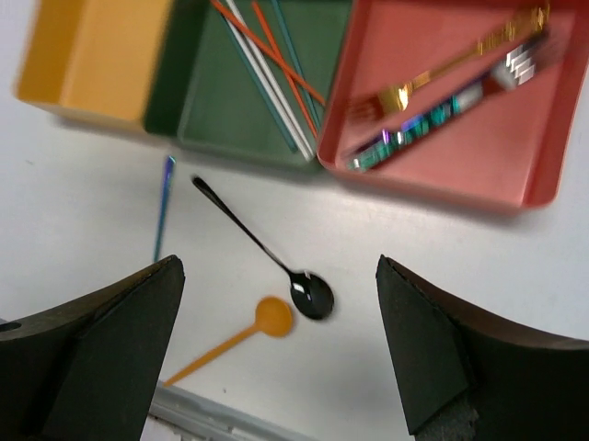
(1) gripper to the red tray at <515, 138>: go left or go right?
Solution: right
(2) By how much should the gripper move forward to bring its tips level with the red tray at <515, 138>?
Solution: 18.2 cm
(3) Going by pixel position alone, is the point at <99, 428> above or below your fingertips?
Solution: below
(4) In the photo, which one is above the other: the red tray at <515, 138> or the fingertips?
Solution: the red tray at <515, 138>
